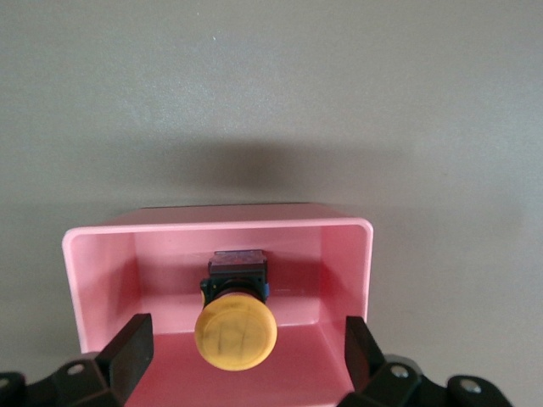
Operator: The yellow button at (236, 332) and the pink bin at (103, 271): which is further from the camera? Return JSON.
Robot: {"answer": "pink bin"}
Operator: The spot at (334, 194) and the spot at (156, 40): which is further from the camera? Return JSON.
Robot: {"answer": "spot at (334, 194)"}
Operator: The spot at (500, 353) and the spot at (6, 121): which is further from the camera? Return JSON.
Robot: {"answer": "spot at (500, 353)"}
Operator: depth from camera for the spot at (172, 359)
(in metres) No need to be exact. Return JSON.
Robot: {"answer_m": 0.21}
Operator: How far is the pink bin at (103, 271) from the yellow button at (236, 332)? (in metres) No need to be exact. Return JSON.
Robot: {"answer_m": 0.08}
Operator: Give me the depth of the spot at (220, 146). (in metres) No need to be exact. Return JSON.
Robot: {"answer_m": 0.21}
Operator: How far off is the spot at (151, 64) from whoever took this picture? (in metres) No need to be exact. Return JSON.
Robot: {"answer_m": 0.20}
